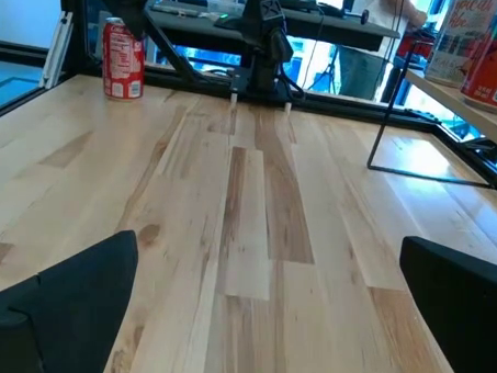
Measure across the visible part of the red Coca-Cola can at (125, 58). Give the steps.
Real span ≈ 6.3 cm
Edge pixels: (103, 58), (144, 58)
Apparent span = 144 − 103 = 41 px
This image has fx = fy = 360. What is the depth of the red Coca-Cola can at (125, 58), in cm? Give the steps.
Depth = focal length × real span / apparent span = 360 × 6.3 / 41 = 55.3 cm
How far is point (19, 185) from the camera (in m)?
0.354
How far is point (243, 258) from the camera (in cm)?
32.0
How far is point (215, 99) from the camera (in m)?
0.694
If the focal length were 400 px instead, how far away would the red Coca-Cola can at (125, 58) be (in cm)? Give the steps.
Depth = focal length × real span / apparent span = 400 × 6.3 / 41 = 61.5 cm
